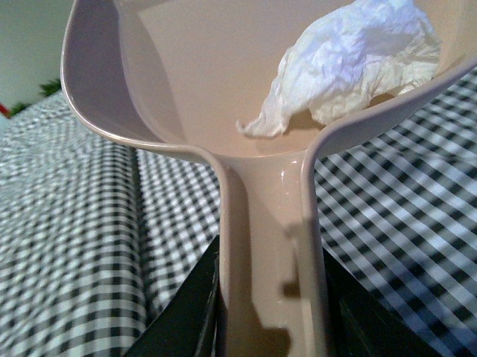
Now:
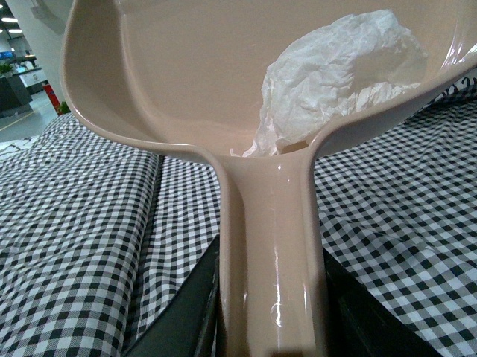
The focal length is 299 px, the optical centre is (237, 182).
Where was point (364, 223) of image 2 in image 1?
[420, 149]
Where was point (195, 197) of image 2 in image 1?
[186, 176]
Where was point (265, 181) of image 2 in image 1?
moved
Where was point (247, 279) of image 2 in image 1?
moved
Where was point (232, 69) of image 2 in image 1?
out of view
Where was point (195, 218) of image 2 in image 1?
[195, 204]
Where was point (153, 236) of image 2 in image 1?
[151, 244]
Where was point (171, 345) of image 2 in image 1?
on the gripper
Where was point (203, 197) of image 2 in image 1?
[196, 174]
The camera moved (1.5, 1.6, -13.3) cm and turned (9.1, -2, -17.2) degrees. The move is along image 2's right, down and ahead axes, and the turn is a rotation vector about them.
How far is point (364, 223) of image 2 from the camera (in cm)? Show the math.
In image 1: (420, 149)
Lens distortion: small
Without the rotation = (420, 149) rotated by (-9.1, 2, 17.2) degrees = (431, 255)
Shift in x = 431 − 364 = 67 px
Pixels from centre = 431 − 237 = 194 px
Depth = (focal length × move right − pixels from centre × move ahead) / shift = (299 × 1.5 − 194 × (-13.3)) / 67 = (448.5 − (-2580.2)) / 67 = 3028.7 / 67 = 45.2 cm
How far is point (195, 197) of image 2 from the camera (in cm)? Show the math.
In image 1: (186, 176)
Lens distortion: small
Without the rotation = (186, 176) rotated by (-9.1, 2, 17.2) degrees = (193, 210)
Shift in y = 210 − 197 = 13 px
Pixels from centre = 210 − 182 = 28 px
Depth = (focal length × move down − pixels from centre × move ahead) / shift = (299 × 1.6 − 28 × (-13.3)) / 13 = (478.4 − (-372.4)) / 13 = 850.8 / 13 = 65.4 cm
